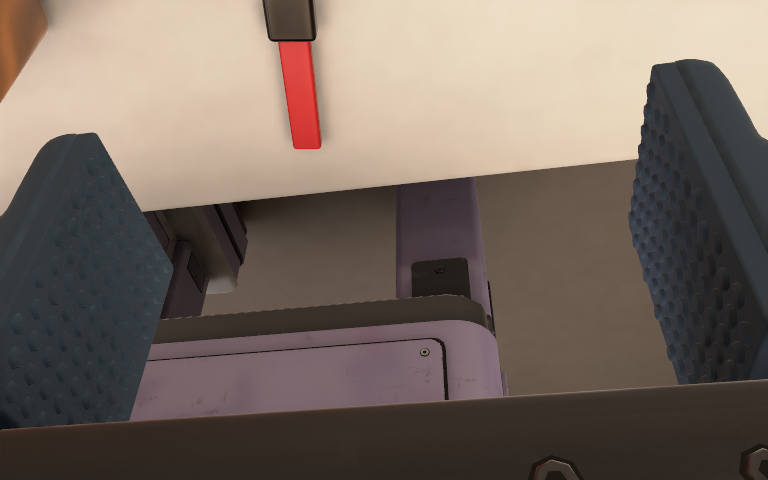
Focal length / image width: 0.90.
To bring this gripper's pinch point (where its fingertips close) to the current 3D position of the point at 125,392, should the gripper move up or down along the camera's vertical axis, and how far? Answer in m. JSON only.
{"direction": "down", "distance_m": 0.039}

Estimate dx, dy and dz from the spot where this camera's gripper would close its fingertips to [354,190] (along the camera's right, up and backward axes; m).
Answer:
(-0.060, 0.091, -1.302)

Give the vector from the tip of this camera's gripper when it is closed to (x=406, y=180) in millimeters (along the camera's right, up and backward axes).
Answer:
(15, 25, -287)

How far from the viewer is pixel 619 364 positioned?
6.227ft

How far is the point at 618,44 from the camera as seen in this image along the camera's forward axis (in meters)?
0.348

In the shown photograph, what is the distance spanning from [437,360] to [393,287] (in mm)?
1305

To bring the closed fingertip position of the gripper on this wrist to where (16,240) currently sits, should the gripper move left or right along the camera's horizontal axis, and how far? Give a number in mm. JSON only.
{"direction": "left", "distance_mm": 54}

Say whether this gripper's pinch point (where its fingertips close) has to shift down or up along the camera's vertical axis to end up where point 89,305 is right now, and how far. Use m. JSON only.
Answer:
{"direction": "down", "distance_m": 0.022}

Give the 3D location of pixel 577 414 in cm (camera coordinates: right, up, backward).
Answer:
(1.8, -1.6, -6.5)

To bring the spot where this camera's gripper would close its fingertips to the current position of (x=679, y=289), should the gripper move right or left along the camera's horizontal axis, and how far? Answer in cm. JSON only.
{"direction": "right", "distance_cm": 4.7}

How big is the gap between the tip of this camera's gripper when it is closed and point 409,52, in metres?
0.238

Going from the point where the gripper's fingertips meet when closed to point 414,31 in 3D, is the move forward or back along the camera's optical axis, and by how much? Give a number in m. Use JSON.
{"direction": "forward", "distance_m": 0.213}

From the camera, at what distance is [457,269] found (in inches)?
17.68

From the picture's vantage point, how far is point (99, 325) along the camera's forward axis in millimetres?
118

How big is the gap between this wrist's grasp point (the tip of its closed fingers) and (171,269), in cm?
5.1

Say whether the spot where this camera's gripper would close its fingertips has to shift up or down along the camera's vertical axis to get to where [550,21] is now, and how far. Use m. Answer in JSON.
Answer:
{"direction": "up", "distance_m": 0.096}

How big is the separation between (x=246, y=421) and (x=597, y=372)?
1.988 m

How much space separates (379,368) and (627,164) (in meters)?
1.141

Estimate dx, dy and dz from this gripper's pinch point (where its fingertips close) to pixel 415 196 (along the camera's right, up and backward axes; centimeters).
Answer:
(2.4, 2.0, -37.4)

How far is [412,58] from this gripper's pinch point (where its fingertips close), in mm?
239
